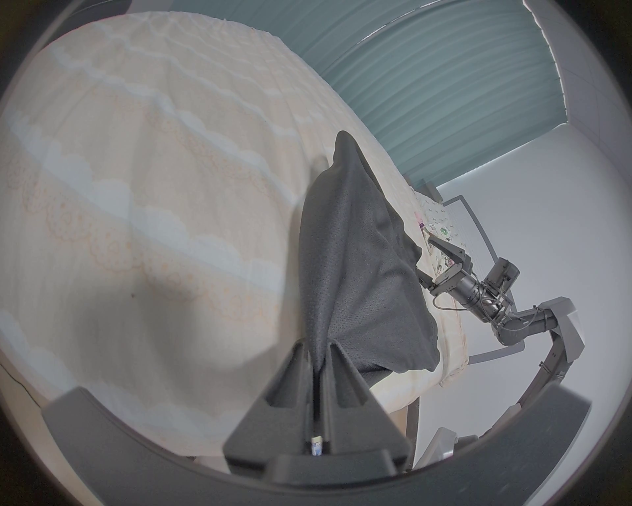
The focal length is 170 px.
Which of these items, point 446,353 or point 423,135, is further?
point 423,135

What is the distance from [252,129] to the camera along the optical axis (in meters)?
0.119

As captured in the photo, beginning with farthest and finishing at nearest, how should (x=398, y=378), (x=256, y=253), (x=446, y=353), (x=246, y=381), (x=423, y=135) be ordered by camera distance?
(x=423, y=135) → (x=446, y=353) → (x=398, y=378) → (x=256, y=253) → (x=246, y=381)

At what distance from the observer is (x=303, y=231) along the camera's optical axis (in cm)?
11.0

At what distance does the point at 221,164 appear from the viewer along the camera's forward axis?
0.289 feet

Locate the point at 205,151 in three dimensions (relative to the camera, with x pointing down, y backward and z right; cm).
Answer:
(-6.1, -8.2, -6.6)

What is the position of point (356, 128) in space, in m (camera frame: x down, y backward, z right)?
(-0.458, -0.534, 0.153)

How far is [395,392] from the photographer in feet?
0.491

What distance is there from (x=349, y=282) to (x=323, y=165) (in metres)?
0.138

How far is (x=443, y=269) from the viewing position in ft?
2.083

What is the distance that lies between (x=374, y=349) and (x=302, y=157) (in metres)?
0.187

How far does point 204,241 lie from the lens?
70 mm

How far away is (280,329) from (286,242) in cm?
5.1

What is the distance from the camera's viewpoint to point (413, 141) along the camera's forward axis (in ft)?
4.276

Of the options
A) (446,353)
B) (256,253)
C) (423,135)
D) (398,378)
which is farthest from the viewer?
(423,135)

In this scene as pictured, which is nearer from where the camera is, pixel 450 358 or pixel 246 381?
pixel 246 381

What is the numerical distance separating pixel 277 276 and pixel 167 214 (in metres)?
0.063

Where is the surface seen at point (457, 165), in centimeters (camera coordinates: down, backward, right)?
(-95.0, -137.5, 153.2)

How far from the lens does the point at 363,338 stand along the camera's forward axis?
119 mm

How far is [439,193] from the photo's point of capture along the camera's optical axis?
1.581 metres

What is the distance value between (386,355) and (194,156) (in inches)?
8.09

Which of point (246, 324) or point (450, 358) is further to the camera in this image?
point (450, 358)

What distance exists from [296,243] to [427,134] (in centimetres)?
188.7
